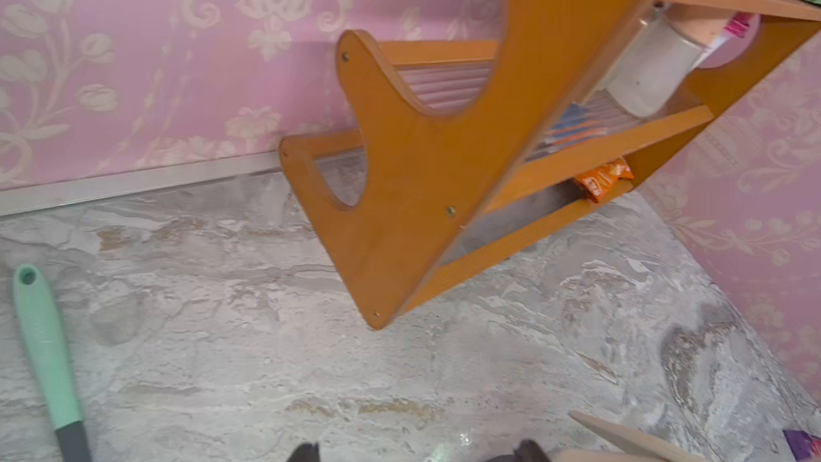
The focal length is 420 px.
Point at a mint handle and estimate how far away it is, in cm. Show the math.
Pixel: (39, 316)
Endpoints: (25, 264), (66, 424)
Size in pixels = sqrt((66 - 25)**2 + (424 - 264)**2) = 165 px
Real size ~ 10.5 cm
Distance = focal length * real size / size in pixels = 420 * 10.5 / 165 = 26.7 cm
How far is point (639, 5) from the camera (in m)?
0.147
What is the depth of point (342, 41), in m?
0.283
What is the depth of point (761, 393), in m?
0.525
